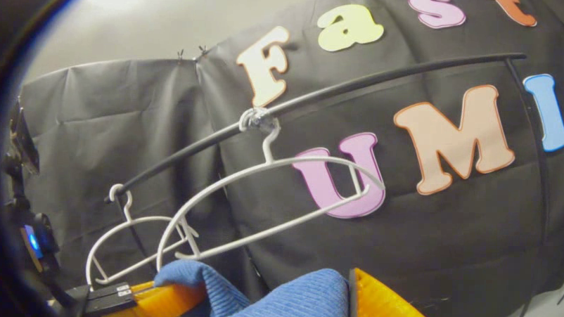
**Please report the distance between the lens and the surface at 267,37. (Unit: cm)**
Looks like 80.2 centimeters.

**The surface at 256,36 to the slanting rail at pixel 339,91, how far (cm)?**
Best guess: 75.8 centimeters.

**59 centimeters — is the slanting rail at pixel 339,91 closer than that to the camera?**
Yes.

**For this image, determine the depth of the surface at 245,114. (Unit: cm)**
Looks like 29.9 centimeters.

**Tell me whether the surface at 256,36 is closer to the camera than the surface at 382,247.**
No.

**i need the depth for the surface at 357,259
(Unit: cm)**
The camera is 69.0 centimeters from the surface at 357,259.

**Does the surface at 239,73 lie farther from the camera than the surface at 422,180?**
Yes.

